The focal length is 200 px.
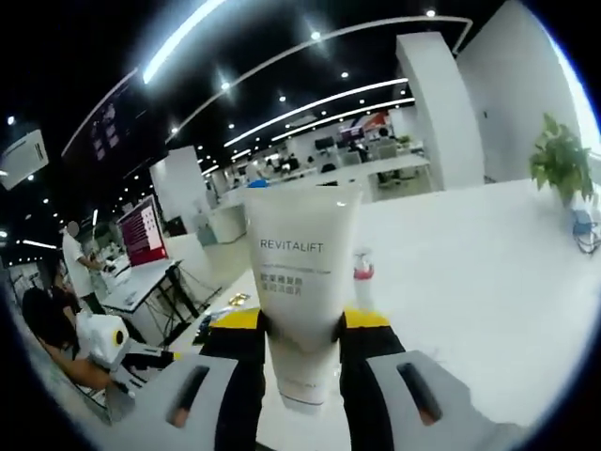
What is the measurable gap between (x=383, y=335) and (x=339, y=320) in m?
0.028

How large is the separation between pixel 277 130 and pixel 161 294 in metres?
5.103

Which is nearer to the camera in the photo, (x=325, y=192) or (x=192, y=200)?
(x=325, y=192)

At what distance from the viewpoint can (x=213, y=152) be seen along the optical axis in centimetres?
504.0

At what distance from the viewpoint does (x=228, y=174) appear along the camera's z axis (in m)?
5.270

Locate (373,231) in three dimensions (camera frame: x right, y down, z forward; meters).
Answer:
(0.290, 0.040, 0.779)

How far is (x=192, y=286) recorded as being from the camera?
6.189 feet

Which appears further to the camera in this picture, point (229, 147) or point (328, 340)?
point (229, 147)

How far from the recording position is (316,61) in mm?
2769

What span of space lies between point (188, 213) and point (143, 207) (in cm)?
421.4

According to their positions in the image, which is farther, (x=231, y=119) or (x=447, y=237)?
(x=231, y=119)

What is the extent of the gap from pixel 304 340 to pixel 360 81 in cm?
505.2

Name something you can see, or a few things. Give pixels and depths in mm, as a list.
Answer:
- red-banded bottle (362, 272): 342 mm

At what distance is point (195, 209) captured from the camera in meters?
4.197

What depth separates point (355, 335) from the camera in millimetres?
78

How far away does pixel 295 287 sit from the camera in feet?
0.290

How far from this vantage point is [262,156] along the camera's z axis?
5431mm

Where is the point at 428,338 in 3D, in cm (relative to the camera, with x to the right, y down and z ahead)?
(23.5, 21.7, 26.7)
